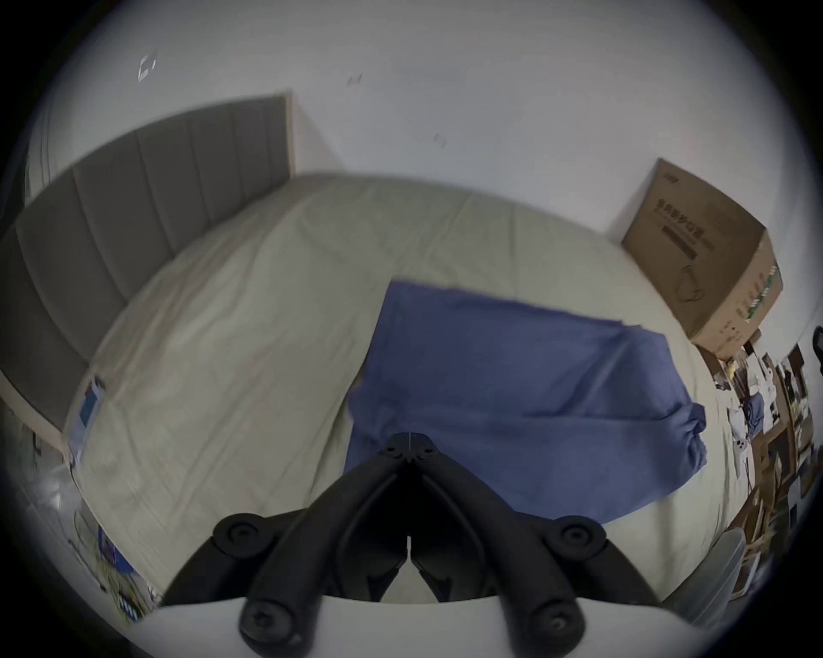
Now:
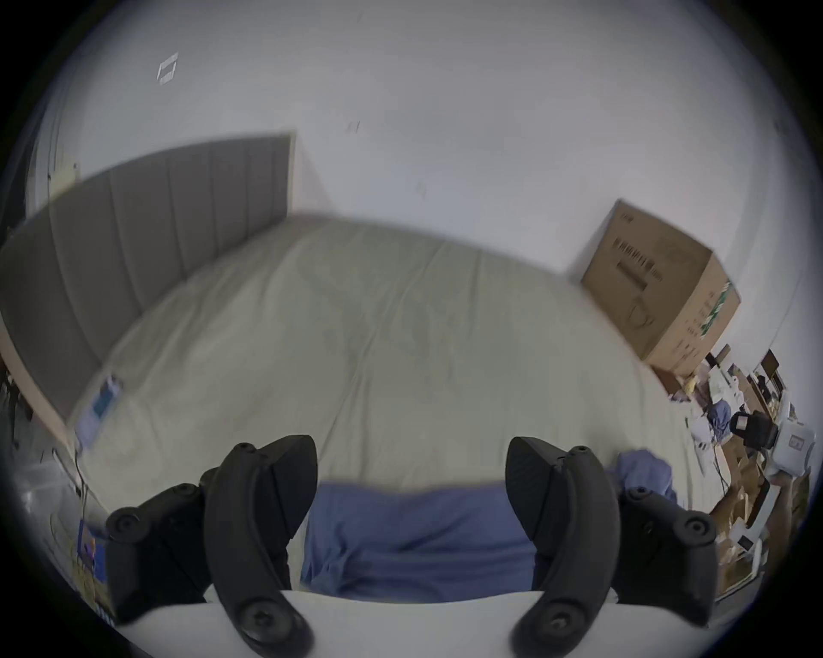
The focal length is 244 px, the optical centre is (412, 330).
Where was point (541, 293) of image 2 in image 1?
[586, 253]
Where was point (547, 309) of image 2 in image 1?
[595, 272]
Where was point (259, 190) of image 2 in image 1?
[253, 153]
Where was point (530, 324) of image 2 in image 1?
[580, 289]
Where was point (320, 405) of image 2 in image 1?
[314, 412]
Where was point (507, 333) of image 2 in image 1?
[557, 302]
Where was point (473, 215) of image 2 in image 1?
[501, 165]
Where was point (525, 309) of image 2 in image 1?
[572, 271]
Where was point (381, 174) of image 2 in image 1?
[392, 124]
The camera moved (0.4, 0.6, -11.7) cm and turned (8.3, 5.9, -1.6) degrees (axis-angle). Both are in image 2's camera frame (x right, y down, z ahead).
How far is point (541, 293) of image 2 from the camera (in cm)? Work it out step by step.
Match in image 1: (586, 253)
Lens distortion: too large to triangulate
Depth ≈ 79.3 cm
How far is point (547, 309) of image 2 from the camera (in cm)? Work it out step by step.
Match in image 1: (595, 272)
Lens distortion: too large to triangulate
Depth ≈ 70.3 cm
